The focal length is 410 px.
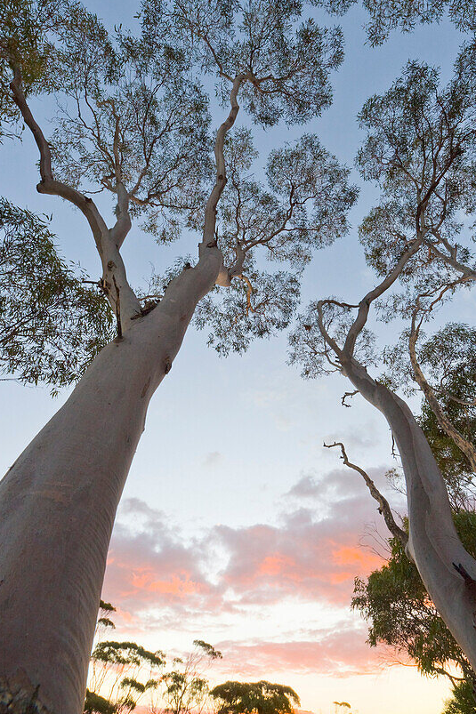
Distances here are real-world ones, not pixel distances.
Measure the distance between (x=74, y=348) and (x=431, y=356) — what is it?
631 centimetres

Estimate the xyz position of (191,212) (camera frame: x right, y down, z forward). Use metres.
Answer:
(-0.87, -2.85, 8.03)

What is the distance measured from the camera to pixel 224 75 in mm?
7017

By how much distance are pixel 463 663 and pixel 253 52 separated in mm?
10313

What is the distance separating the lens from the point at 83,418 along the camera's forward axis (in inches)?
75.4

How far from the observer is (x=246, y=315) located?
27.8ft

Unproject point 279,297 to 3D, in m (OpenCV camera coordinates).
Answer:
(0.91, -1.27, 8.50)

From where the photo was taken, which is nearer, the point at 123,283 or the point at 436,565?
the point at 436,565

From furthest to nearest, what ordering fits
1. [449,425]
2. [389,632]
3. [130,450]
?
1. [389,632]
2. [449,425]
3. [130,450]

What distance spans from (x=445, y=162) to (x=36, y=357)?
23.3 feet

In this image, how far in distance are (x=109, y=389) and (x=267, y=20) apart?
7.43 m

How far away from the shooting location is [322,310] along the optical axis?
7.63 m

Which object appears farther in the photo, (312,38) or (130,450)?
(312,38)

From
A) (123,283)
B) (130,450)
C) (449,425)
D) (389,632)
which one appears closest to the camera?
(130,450)

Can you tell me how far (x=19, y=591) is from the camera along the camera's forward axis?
116 centimetres

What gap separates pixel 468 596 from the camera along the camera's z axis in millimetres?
2651

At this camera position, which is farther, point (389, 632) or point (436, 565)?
point (389, 632)

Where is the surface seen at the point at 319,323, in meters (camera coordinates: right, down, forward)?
(1.46, -0.61, 7.11)

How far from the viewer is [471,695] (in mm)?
5381

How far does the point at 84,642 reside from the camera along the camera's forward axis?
1218 mm

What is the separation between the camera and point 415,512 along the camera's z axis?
340 centimetres

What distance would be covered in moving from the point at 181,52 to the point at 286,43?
1794 millimetres

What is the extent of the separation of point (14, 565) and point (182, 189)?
7405 millimetres
